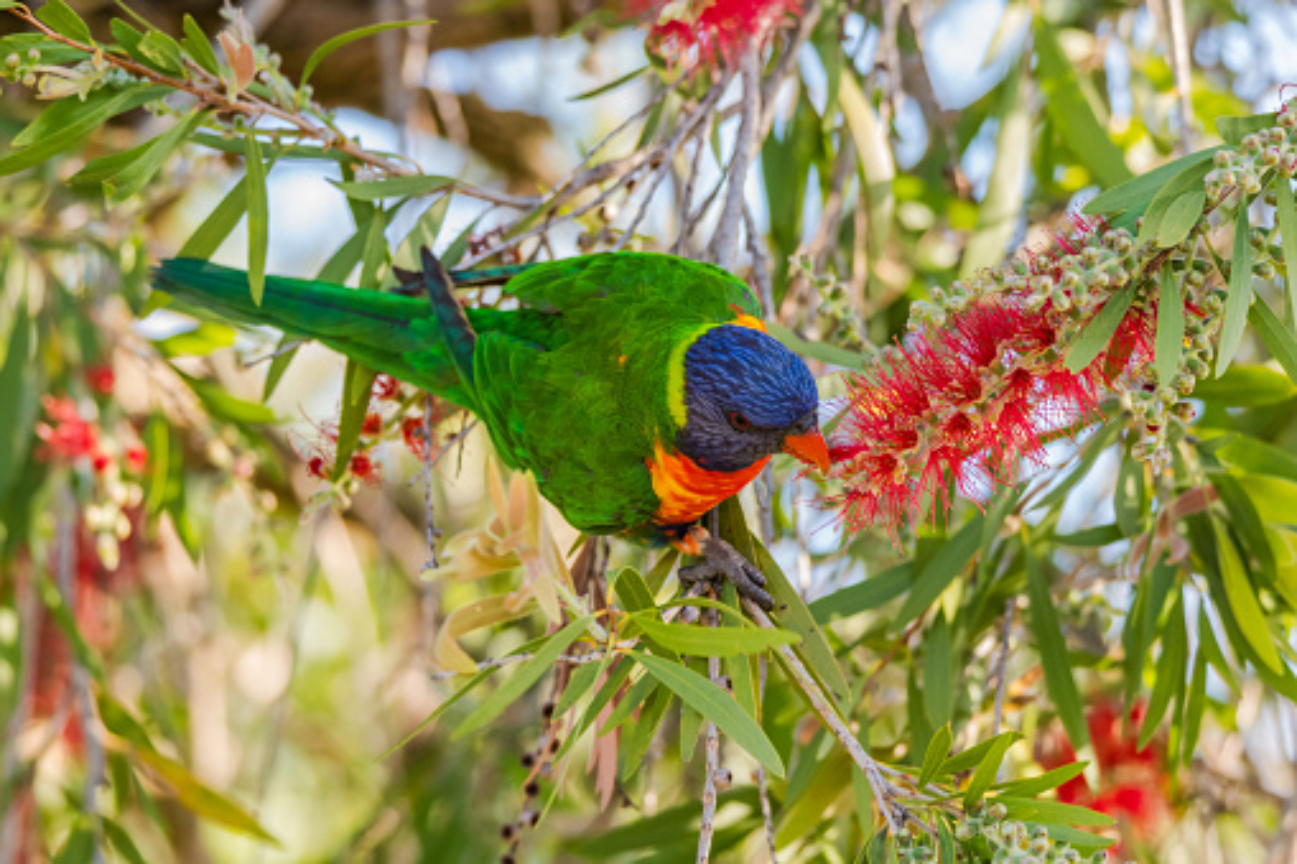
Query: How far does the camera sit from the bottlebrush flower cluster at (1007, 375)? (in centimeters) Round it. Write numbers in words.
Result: sixty-three centimetres
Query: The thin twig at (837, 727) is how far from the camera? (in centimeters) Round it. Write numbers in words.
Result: sixty-two centimetres
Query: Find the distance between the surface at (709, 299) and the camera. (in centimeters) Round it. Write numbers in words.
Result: seventy-five centimetres
